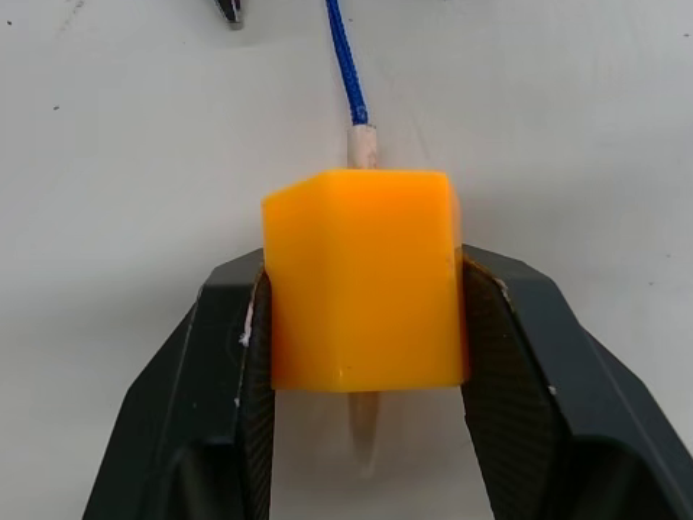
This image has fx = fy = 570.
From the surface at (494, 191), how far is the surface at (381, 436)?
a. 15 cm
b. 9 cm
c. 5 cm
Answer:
c
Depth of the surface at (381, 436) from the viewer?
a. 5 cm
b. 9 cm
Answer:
b
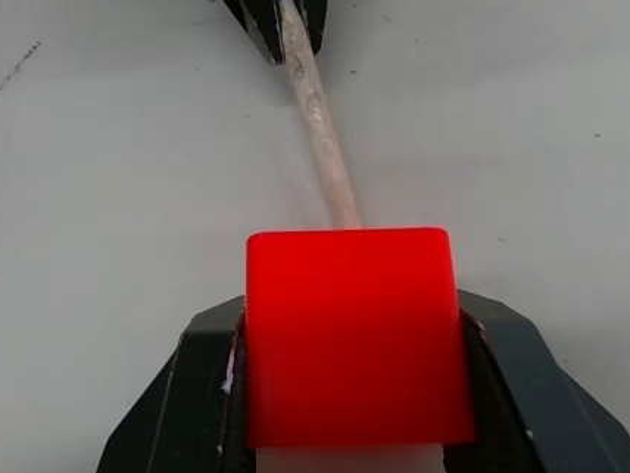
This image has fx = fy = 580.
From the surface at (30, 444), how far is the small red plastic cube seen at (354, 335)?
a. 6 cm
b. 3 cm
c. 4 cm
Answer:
a
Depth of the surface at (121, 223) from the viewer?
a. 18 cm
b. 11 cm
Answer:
b
